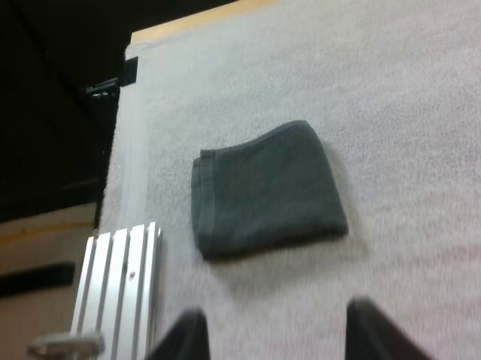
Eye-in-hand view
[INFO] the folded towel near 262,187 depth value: 46cm.
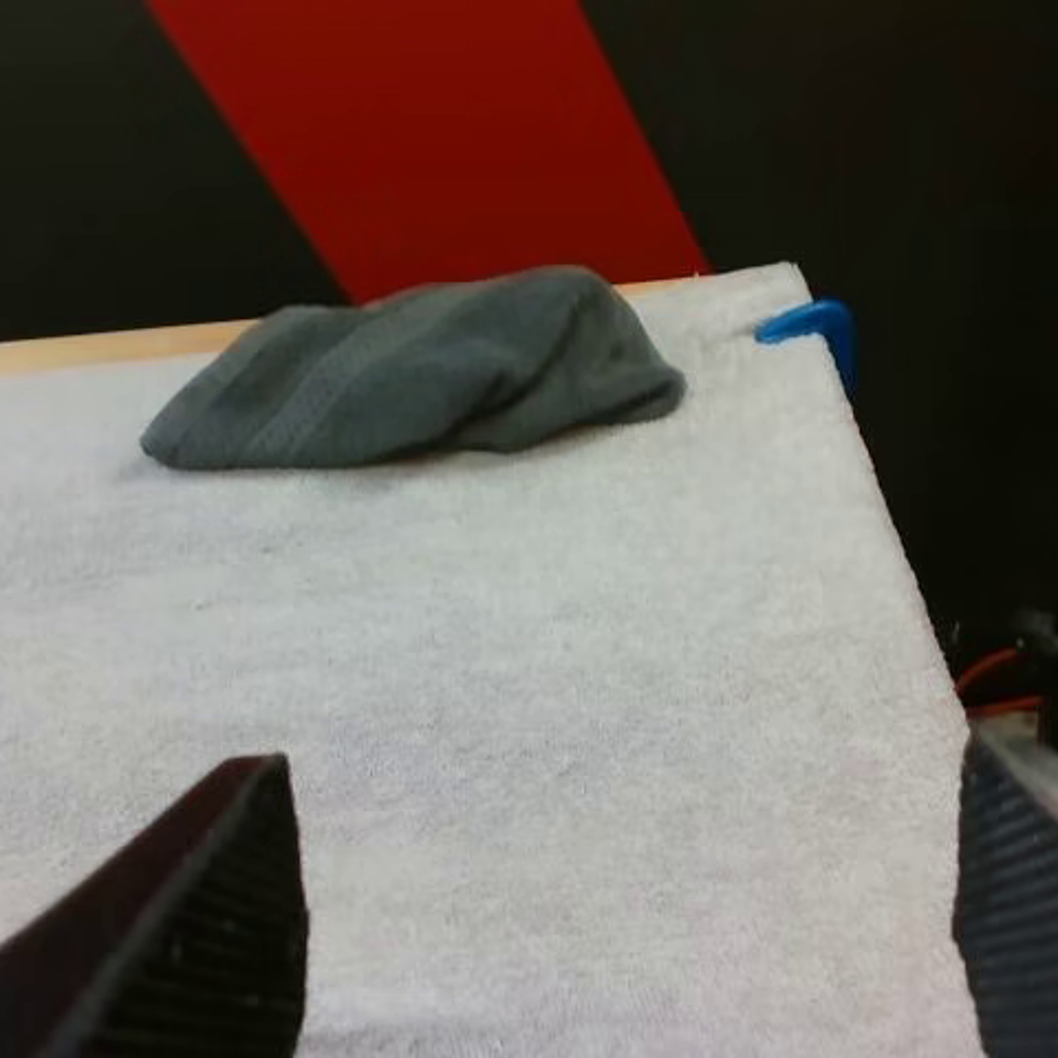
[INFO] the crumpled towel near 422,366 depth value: 67cm.
